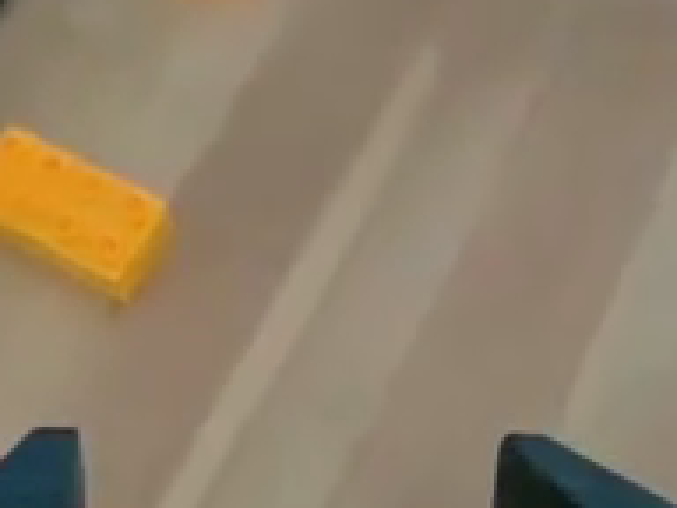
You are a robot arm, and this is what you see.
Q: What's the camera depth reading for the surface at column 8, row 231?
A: 36.5 centimeters
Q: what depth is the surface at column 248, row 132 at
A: 40.1 centimeters
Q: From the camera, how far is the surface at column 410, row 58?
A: 41.6 centimeters
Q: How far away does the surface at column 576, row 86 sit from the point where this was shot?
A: 41.1 centimeters
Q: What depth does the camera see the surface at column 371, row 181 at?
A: 39.2 centimeters
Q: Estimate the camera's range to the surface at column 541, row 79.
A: 41.2 centimeters
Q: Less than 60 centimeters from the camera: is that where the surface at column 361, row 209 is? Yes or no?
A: Yes
